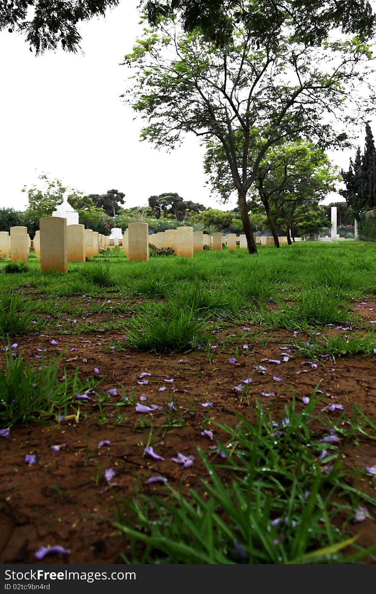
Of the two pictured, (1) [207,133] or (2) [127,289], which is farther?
(1) [207,133]

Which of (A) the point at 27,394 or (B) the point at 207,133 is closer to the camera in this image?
(A) the point at 27,394

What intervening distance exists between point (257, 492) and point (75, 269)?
23.6 ft

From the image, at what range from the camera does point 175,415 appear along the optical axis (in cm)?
150

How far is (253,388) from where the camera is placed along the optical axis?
179cm

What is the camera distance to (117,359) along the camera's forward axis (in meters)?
2.25

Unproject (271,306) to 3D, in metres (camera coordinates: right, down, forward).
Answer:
(0.93, 0.11, 3.81)

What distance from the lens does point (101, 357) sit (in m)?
2.27

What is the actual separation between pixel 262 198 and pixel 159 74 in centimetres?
998

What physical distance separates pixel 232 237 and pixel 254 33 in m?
16.9

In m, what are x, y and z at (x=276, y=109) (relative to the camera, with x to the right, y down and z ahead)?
(3.48, -7.40, 13.59)

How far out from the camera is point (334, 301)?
342cm

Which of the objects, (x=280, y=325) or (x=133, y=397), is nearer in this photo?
(x=133, y=397)

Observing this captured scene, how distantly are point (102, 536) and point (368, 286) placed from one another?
4.78 m

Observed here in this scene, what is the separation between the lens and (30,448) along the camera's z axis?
125cm

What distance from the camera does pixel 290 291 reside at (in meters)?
4.64

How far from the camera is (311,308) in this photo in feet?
10.4

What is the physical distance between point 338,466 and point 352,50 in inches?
585

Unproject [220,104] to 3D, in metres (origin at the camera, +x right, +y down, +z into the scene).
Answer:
(1.29, -7.69, 13.74)

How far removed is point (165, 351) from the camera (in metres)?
2.39

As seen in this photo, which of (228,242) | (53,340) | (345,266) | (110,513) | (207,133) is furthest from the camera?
(228,242)

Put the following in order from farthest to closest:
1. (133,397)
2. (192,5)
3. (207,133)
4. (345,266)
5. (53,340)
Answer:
1. (207,133)
2. (345,266)
3. (192,5)
4. (53,340)
5. (133,397)

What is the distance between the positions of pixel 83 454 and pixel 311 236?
65594mm
